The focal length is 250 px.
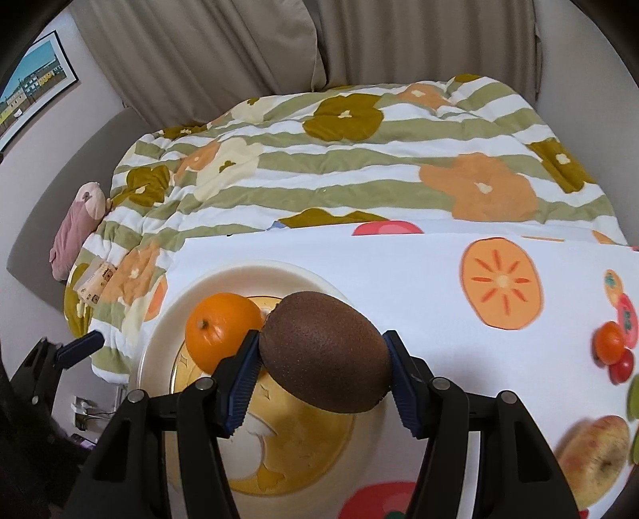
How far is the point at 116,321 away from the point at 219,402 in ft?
2.210

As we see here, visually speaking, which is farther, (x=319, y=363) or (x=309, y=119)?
(x=309, y=119)

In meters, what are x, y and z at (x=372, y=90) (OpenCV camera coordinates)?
(0.207, -0.727, 0.763)

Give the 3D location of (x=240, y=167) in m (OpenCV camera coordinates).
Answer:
(-0.229, -0.304, 0.636)

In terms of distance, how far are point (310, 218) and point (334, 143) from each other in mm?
278

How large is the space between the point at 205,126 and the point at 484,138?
1.270 meters

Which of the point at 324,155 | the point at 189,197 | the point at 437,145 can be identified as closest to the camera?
the point at 437,145

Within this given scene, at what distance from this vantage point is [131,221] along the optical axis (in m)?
0.645

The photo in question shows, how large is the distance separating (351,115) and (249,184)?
37.1 cm

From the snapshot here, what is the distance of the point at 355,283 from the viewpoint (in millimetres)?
193

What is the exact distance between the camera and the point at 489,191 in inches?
16.08

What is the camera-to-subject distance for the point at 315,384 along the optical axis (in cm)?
8.8

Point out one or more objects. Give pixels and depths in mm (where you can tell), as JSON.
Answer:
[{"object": "red tomato", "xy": [624, 365]}, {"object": "striped flowered quilt", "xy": [359, 159], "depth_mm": 550}, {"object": "brown kiwi", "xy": [326, 355], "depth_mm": 89}, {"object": "apple", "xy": [595, 454]}, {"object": "orange", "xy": [219, 331], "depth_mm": 140}, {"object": "white fruit-print cloth", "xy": [399, 272], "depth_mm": 189}]

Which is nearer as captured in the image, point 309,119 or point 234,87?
point 309,119

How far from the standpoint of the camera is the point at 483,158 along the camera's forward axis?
0.450 metres

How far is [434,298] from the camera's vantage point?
0.170 metres

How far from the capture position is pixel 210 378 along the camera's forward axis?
7.5 cm

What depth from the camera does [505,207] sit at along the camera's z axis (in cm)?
38.0
